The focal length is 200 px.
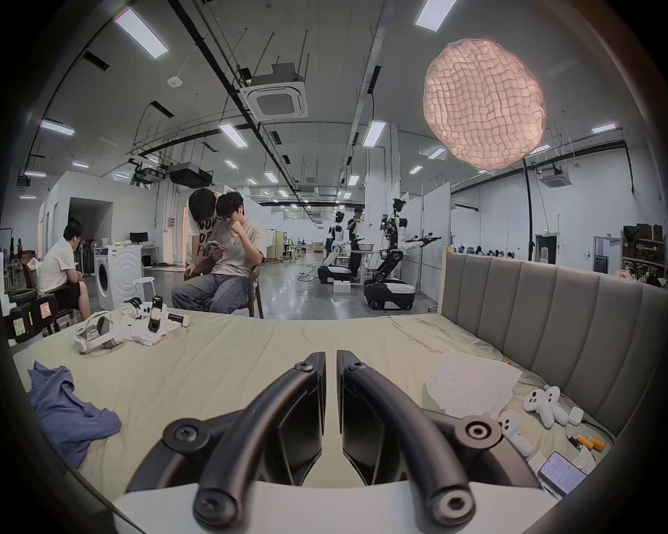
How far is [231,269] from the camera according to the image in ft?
4.62

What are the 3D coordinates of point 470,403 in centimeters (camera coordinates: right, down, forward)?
(30.4, 30.3, 30.1)

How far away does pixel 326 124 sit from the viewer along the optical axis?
5.35 m

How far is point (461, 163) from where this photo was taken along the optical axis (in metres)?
5.91

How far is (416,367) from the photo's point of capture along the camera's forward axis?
1.783ft

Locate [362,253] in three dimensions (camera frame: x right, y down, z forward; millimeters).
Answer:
(580, -300, 4086)

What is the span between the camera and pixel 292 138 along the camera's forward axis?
6059mm

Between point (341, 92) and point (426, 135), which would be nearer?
point (341, 92)

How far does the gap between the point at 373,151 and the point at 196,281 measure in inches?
247.27

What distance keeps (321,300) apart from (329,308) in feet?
1.33

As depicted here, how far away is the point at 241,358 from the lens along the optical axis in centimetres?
56.4

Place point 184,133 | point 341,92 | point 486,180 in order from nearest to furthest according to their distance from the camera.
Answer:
point 341,92 → point 184,133 → point 486,180

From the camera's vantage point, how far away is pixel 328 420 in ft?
1.14

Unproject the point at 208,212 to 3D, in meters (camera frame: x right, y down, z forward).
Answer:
(-0.974, -0.426, 1.304)

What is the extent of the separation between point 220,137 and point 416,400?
25.808ft

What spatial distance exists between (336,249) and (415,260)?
1619 millimetres

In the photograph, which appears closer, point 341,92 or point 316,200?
point 341,92

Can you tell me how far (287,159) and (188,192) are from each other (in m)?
4.20

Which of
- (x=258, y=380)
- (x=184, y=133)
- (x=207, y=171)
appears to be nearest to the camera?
(x=258, y=380)

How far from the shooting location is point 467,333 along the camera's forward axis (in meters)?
0.72

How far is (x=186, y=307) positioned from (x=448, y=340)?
4.892 feet

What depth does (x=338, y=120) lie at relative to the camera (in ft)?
16.91
